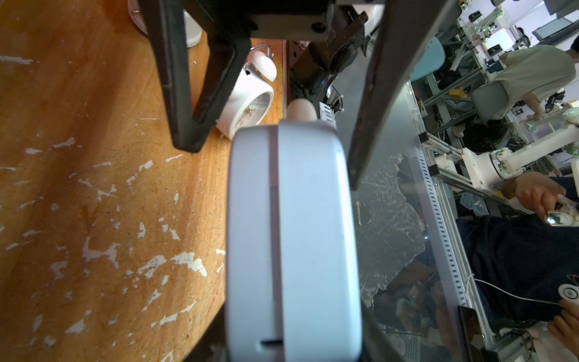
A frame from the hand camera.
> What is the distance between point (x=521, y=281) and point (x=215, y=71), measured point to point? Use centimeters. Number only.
101.9
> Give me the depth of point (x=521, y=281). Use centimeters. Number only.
65.3
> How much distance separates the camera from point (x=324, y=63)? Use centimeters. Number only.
36.7
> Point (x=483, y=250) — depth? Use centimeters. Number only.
71.9
